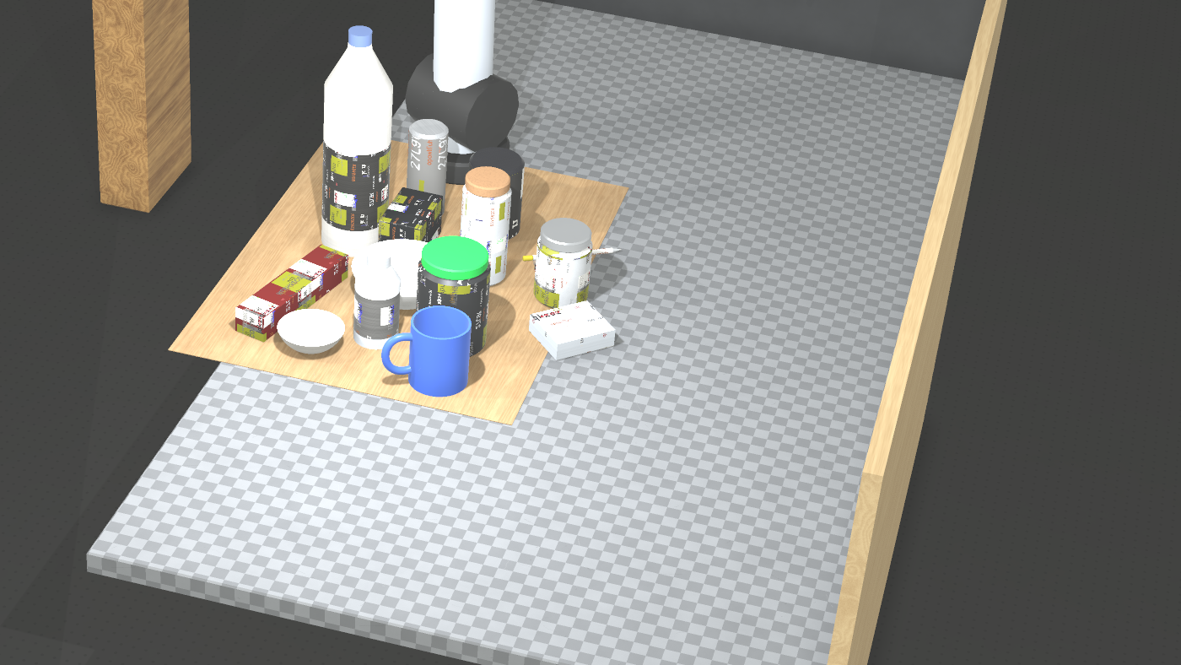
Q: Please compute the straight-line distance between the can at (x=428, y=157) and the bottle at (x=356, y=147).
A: 0.5 ft
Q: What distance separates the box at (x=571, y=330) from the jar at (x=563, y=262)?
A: 0.3 ft
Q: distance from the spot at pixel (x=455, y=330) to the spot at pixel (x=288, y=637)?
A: 2.6 ft
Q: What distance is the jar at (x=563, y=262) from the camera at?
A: 9.8 ft
